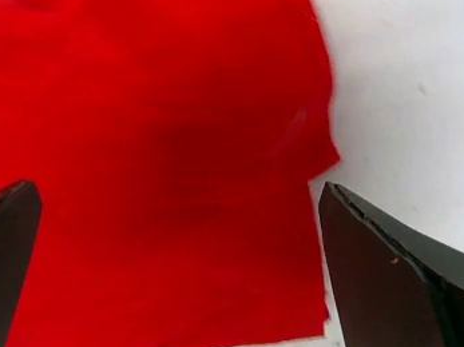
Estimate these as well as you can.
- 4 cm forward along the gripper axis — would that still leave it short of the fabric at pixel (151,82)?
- Yes.
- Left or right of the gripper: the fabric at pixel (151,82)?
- Left.
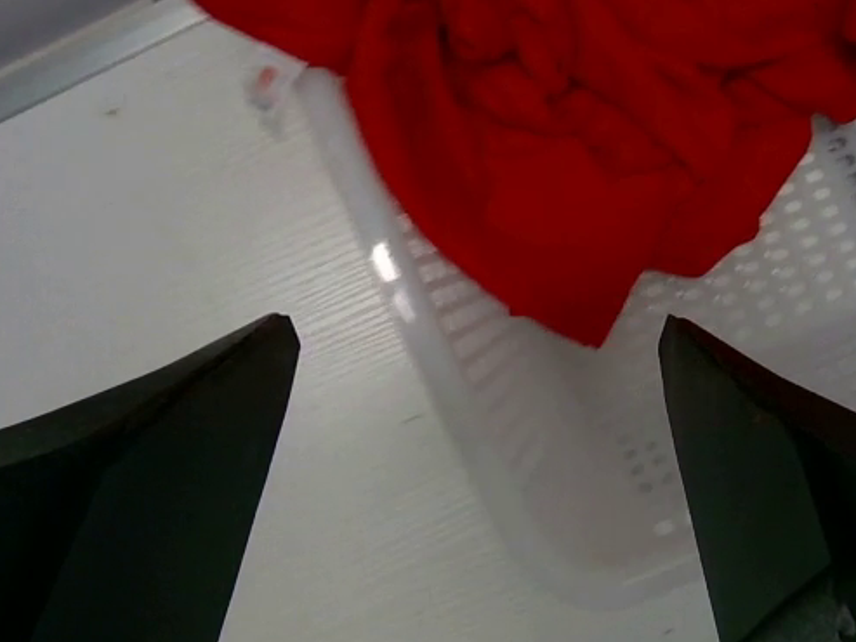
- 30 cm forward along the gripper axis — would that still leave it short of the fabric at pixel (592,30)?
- No.
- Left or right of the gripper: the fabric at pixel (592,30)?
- Right.
